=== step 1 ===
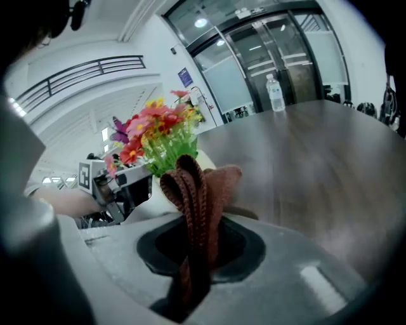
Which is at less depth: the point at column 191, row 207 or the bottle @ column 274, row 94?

point at column 191, row 207

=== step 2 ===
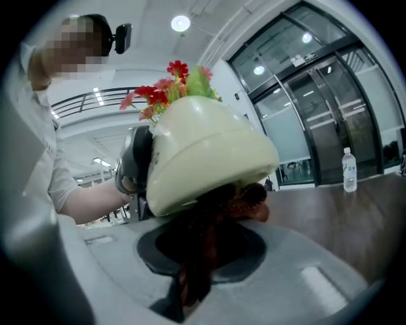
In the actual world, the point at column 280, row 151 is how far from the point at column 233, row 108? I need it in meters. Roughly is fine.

1.7

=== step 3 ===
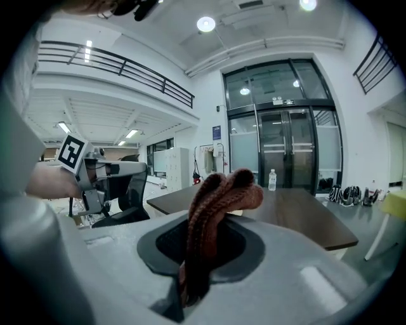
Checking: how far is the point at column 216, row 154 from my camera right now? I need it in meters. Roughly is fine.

2.6

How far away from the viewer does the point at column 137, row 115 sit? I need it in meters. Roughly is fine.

2.2

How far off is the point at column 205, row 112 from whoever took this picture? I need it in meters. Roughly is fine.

3.0

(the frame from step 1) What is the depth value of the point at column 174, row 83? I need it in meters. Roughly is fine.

2.0

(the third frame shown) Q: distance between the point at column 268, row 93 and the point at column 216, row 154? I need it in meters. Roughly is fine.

2.4

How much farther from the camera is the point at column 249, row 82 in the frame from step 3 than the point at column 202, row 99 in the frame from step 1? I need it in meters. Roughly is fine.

0.5

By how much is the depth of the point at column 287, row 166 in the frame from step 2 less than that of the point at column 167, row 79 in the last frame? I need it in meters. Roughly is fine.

0.3

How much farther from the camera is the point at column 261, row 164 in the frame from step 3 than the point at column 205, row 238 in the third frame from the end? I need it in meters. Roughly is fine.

2.3

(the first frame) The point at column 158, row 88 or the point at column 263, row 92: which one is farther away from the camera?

point at column 158, row 88

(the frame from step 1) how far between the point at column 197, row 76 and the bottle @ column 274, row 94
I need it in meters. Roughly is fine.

2.2

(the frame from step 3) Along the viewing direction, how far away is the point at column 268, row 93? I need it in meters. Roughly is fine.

2.2

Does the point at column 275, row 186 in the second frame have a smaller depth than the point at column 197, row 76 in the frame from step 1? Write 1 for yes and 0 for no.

0

